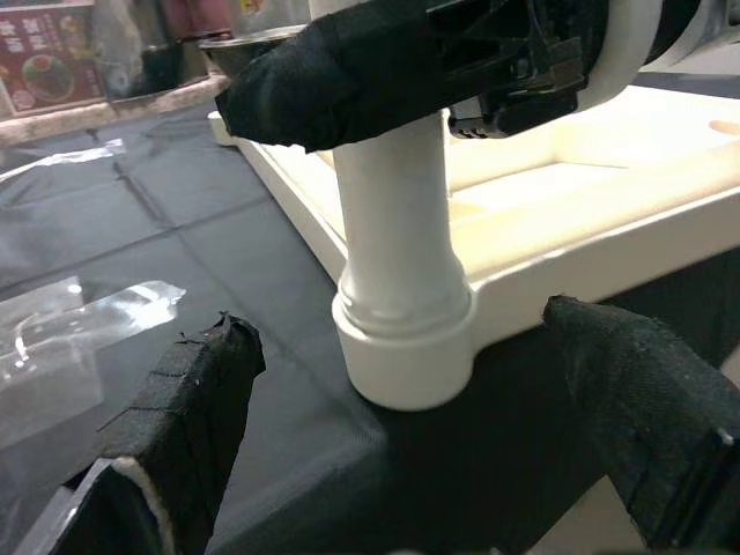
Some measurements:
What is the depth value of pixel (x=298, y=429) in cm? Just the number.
19.2
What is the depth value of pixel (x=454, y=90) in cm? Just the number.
10.7
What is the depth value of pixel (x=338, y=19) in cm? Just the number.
9.7
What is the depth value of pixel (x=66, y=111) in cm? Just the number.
104.9
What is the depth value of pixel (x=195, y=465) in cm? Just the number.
7.2
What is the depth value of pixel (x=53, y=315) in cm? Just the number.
28.6
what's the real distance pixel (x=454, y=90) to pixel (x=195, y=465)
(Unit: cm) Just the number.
9.0
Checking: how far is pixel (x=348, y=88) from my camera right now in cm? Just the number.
9.9
